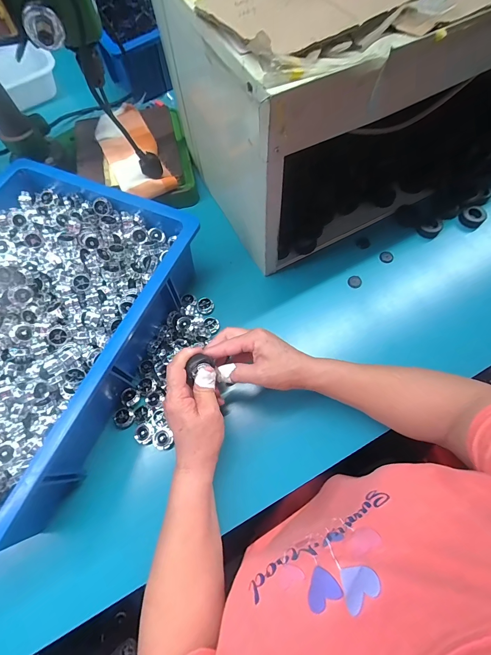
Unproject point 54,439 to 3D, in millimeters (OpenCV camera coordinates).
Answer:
(-196, 114, 323)

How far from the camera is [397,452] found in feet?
1.543

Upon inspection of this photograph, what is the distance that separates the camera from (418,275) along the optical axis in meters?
0.543

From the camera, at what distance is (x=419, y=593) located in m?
0.199

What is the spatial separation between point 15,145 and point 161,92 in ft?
1.092

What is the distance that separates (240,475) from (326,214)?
0.452 meters

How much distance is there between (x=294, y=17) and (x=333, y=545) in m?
0.483

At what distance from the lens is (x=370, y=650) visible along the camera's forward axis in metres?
0.186

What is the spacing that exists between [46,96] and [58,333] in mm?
672

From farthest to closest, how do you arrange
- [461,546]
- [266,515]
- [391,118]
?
[391,118]
[266,515]
[461,546]

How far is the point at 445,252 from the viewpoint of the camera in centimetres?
56.0

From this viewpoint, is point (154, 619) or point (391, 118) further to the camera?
point (391, 118)

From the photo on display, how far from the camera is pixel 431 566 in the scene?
0.213 meters

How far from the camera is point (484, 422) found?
0.309 meters

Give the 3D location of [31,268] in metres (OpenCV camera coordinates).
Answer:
(-0.292, -0.080, 0.430)

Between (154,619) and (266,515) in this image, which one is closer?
(154,619)

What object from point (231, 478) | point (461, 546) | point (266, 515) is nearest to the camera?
point (461, 546)

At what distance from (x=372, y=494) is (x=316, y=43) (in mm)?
421

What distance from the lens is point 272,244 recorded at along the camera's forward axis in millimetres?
454

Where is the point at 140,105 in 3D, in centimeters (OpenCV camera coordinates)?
(-24.3, -51.2, 72.8)

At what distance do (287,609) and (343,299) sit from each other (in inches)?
15.66

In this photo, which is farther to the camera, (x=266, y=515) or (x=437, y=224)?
(x=437, y=224)

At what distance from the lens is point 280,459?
0.444m
